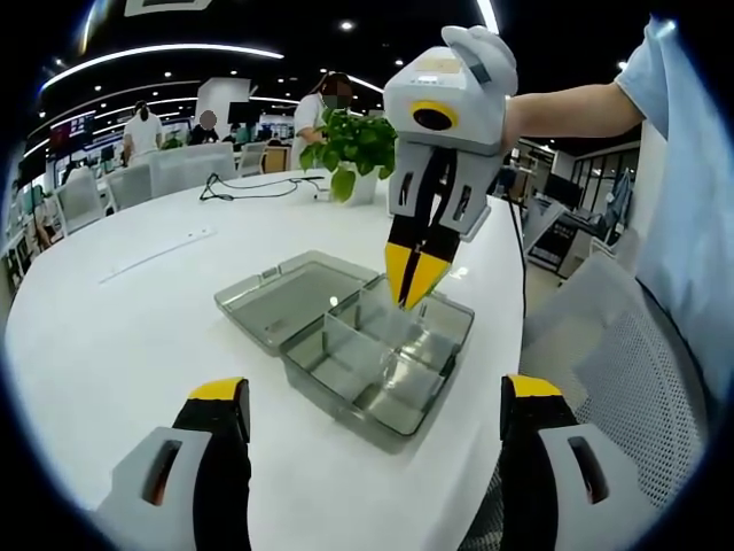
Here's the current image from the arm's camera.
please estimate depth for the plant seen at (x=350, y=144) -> Roughly 23.5 in
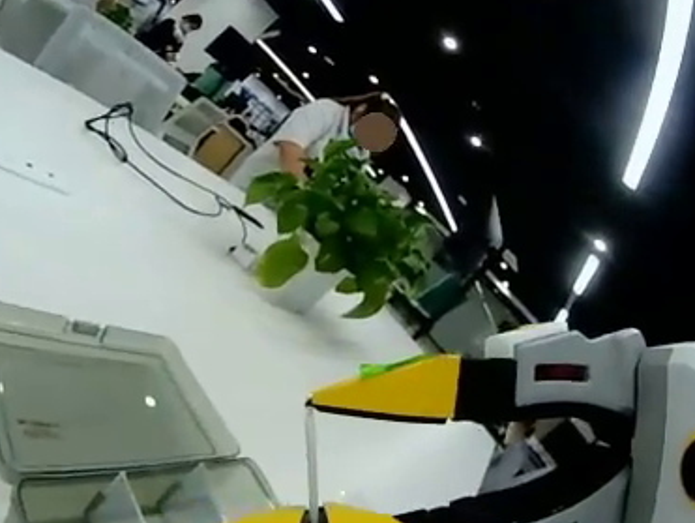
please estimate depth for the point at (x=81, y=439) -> Roughly 6.1 in
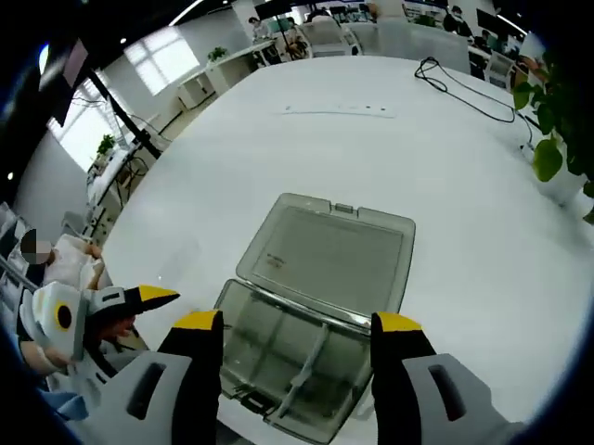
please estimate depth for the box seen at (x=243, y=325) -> Roughly 8.0 in
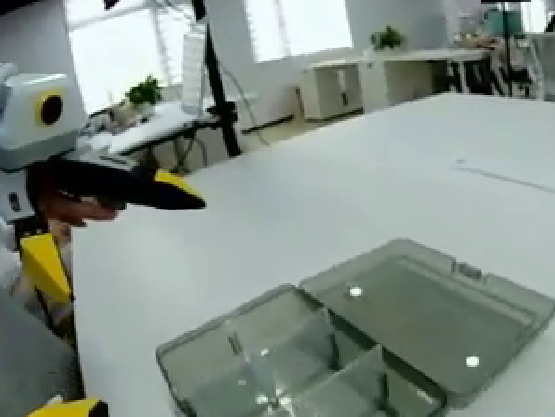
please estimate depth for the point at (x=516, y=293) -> Roughly 9.4 in
